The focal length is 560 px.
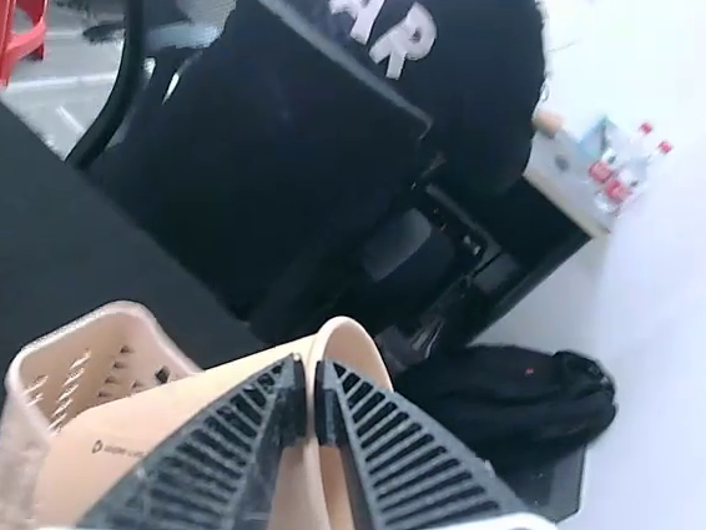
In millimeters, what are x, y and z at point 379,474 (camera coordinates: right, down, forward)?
(4, 35, 93)

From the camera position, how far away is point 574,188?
4.284 ft

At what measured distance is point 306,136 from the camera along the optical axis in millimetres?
692

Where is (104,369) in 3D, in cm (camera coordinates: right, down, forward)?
(-14.4, 6.1, 32.9)

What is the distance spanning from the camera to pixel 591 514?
1021 millimetres

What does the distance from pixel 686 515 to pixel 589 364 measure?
0.421m

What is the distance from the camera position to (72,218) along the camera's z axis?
1.567 feet

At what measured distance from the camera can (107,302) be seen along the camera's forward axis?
445 mm

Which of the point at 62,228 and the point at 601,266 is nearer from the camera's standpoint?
the point at 62,228

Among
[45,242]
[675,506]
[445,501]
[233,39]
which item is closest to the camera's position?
[445,501]

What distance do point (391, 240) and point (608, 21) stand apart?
1.032 metres

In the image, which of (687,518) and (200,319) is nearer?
(200,319)

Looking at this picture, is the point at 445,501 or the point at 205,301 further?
the point at 205,301

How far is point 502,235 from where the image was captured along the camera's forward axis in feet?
4.656

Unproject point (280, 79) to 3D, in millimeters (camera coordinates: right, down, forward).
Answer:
(-85, -217, 668)

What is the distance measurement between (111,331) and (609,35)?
1554 millimetres

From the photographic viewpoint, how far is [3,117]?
1.661ft

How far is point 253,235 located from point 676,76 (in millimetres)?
1199

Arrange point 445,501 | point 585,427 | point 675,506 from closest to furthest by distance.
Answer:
point 445,501, point 675,506, point 585,427

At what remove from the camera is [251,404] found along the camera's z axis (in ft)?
0.359

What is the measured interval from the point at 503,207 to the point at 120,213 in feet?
3.436

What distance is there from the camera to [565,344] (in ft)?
4.457

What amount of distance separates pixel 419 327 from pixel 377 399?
1.489 metres
